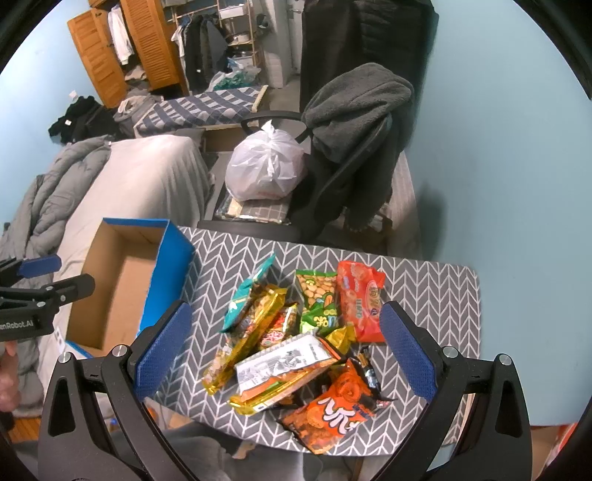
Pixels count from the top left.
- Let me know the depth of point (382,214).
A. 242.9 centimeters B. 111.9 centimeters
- B.
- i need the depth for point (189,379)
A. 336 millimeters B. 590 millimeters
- A.
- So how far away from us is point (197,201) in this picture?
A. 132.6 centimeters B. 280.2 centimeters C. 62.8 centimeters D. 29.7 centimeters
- A.
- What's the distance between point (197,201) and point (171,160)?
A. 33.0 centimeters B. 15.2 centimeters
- A.
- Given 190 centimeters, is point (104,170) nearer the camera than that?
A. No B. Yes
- B.
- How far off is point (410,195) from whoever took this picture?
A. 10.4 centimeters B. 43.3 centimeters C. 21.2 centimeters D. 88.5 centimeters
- D.
